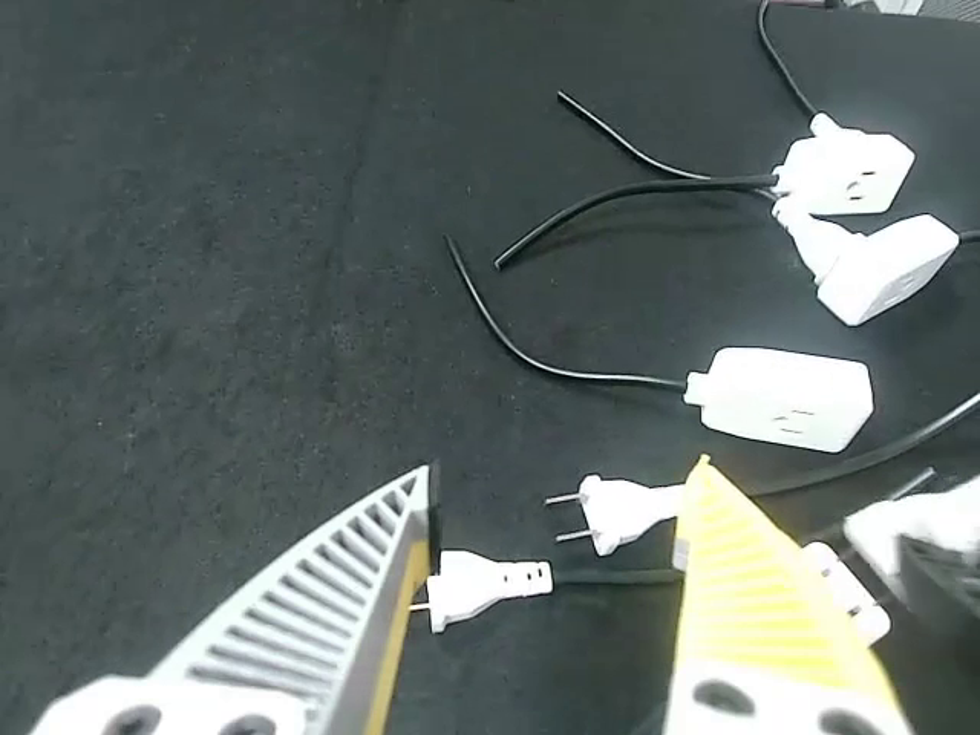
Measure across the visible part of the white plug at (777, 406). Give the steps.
True size ≈ 3.1 cm
Edge pixels: (772, 442), (785, 353)
Apparent size = √((785 − 772)² + (442 − 353)²) = 90 px
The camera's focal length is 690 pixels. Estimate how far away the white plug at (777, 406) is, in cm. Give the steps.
Depth = focal length × true size ÷ apparent size = 690 × 3.1 ÷ 90 = 23.8 cm
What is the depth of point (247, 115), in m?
0.324
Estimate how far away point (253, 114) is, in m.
0.325
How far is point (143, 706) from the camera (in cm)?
7.1
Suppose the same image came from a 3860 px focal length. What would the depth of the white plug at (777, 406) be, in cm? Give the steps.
Depth = focal length × true size ÷ apparent size = 3860 × 3.1 ÷ 90 = 133.0 cm
